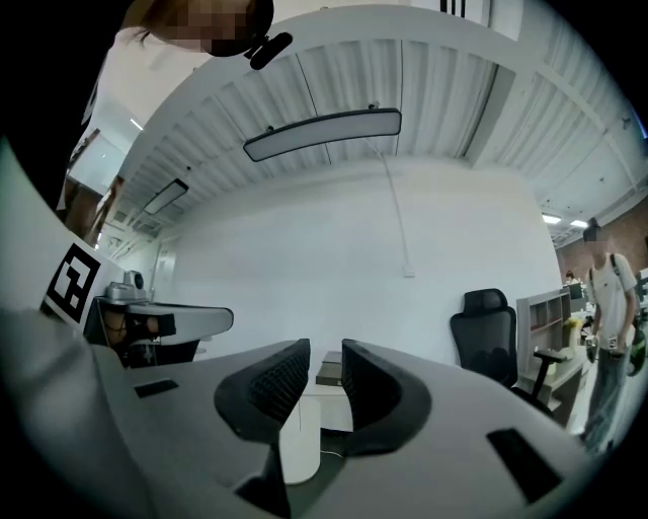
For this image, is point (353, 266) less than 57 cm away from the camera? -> no
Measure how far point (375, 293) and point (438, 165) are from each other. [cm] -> approx. 159 cm
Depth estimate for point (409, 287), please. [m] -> approx. 1.03 m
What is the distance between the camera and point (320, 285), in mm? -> approx. 1177 mm
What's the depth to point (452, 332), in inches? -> approx. 34 in
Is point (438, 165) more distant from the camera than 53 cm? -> yes
